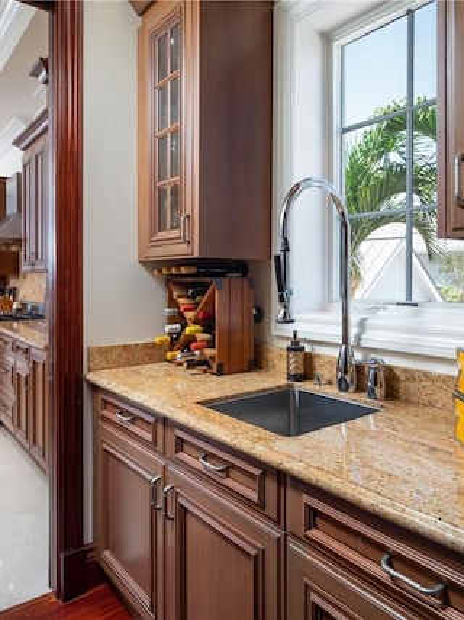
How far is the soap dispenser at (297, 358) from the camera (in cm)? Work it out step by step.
Opposite edges: (295, 329), (296, 381)
Physical size: about 20.2 cm
Apparent size = sqrt((296 - 295)^2 + (381 - 329)^2) = 52 px
Focal length: about 450 px
Distance = focal length * physical size / apparent size = 450 * 20.2 / 52 = 174.8 cm
